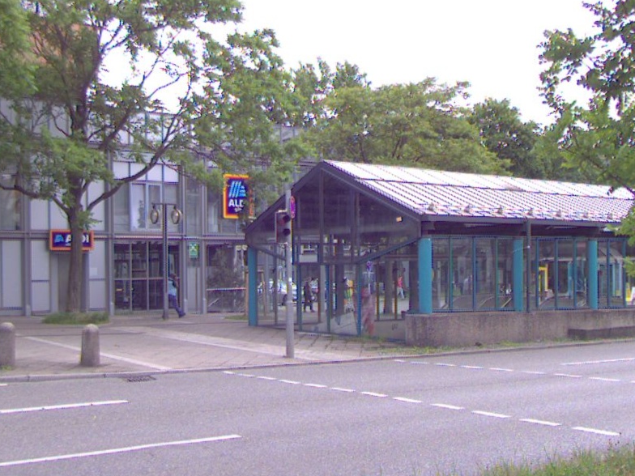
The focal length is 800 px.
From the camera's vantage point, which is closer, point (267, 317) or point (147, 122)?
point (267, 317)

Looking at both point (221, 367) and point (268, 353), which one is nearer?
point (221, 367)

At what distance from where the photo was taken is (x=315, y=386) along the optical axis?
36.0ft

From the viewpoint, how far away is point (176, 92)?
76.7 feet

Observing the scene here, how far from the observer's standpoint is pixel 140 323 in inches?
891

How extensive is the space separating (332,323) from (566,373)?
9.89 m

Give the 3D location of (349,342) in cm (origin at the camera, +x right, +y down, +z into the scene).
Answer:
(71, 228, 1803)

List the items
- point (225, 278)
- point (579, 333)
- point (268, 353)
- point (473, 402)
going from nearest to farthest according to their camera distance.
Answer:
point (473, 402) → point (268, 353) → point (579, 333) → point (225, 278)

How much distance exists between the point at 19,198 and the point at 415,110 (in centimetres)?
1526

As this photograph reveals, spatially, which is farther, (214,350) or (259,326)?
(259,326)

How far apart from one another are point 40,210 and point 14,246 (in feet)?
5.43

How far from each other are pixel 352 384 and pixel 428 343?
692 cm

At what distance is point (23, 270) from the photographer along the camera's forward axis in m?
28.8

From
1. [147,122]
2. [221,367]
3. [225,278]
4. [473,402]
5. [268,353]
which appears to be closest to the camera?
[473,402]

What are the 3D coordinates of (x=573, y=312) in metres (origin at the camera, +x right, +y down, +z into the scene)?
(7.16, 2.02, 22.74)

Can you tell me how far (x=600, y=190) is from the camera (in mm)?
4877

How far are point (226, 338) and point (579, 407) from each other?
10.8 m

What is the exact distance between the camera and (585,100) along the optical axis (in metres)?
5.60

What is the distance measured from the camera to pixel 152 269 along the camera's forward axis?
3207cm

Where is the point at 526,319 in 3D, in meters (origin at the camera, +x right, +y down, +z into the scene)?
(5.35, 2.04, 20.86)

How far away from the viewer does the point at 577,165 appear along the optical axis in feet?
16.7

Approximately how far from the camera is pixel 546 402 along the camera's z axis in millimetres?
9492

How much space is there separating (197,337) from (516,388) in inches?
379
